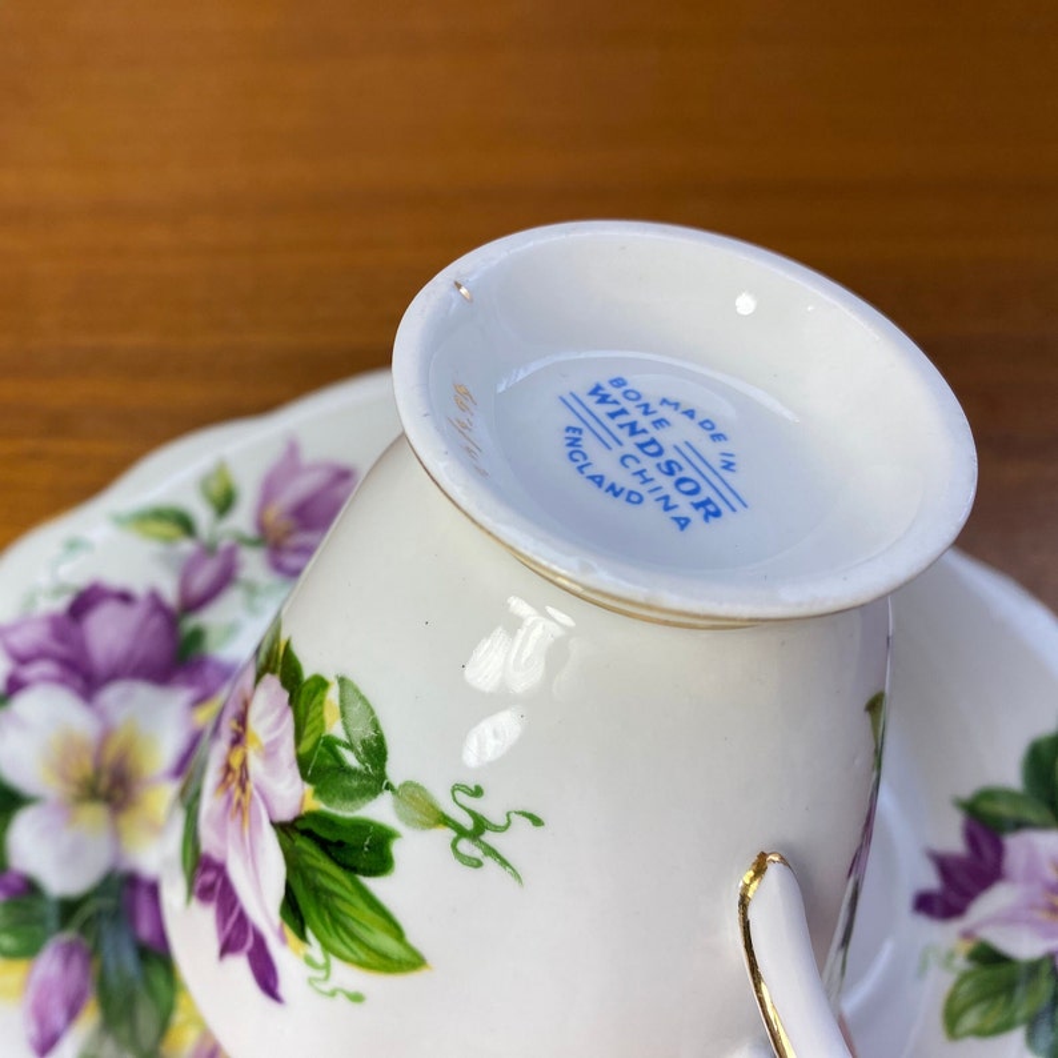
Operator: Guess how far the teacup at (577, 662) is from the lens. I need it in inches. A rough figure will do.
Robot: 5
